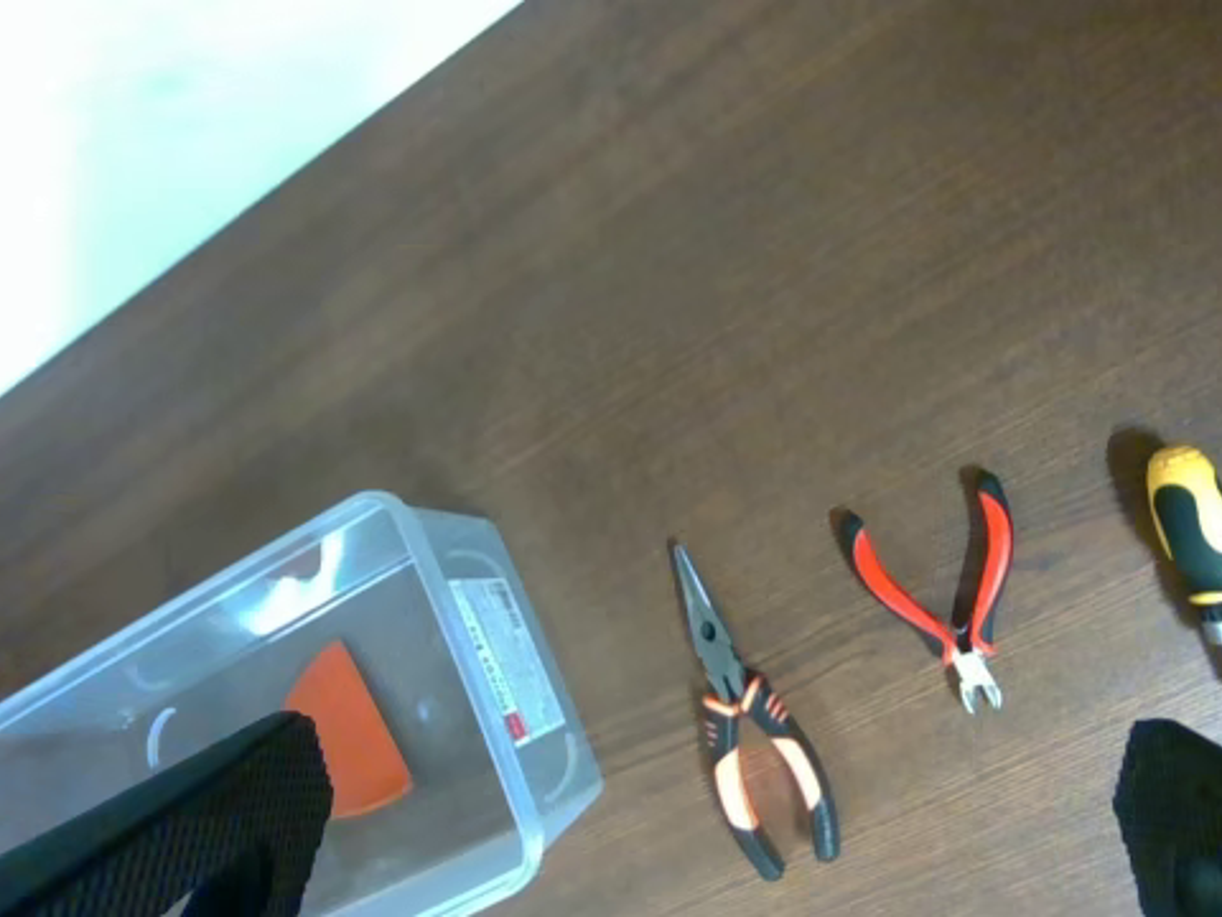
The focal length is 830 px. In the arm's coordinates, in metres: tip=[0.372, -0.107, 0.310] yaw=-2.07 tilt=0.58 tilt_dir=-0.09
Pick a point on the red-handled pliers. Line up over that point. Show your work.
Red-handled pliers: at (963, 640)
Where the gripper would land: (889, 595)
Error right in the picture ≈ 0.034 m
Error up in the picture ≈ -0.020 m
Picture right, in the arm's axes = (cos(yaw), sin(yaw)) = (cos(-2.07), sin(-2.07)) = (-0.479, -0.878)
Picture up, in the arm's axes = (-sin(yaw), cos(yaw)) = (0.878, -0.479)
Move = error right * picture right + error up * picture up = 0.034 * (-0.479, -0.878) + (-0.020) * (0.878, -0.479) = (-0.034, -0.020) m
Goal = tip + move = (0.372, -0.107) + (-0.034, -0.020) = (0.338, -0.127) m
Distance to move = sqrt((-0.034)^2 + (-0.020)^2) = 0.039 m
Lined up before the move (within 0.02 m)? 0.039 >= 0.02, so no
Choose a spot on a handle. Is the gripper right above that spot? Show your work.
Handle: at (1195, 518)
Where the gripper would land: (889, 595)
Error right in the picture ≈ 0.128 m
Error up in the picture ≈ 0.035 m
Picture right, in the arm's axes = (cos(yaw), sin(yaw)) = (cos(-2.07), sin(-2.07)) = (-0.479, -0.878)
Picture up, in the arm's axes = (-sin(yaw), cos(yaw)) = (0.878, -0.479)
Move = error right * picture right + error up * picture up = 0.128 * (-0.479, -0.878) + 0.035 * (0.878, -0.479) = (-0.031, -0.129) m
Goal = tip + move = (0.372, -0.107) + (-0.031, -0.129) = (0.341, -0.236) m
Distance to move = sqrt((-0.031)^2 + (-0.129)^2) = 0.133 m
Lined up (within 0.02 m)? 0.133 >= 0.02, so no
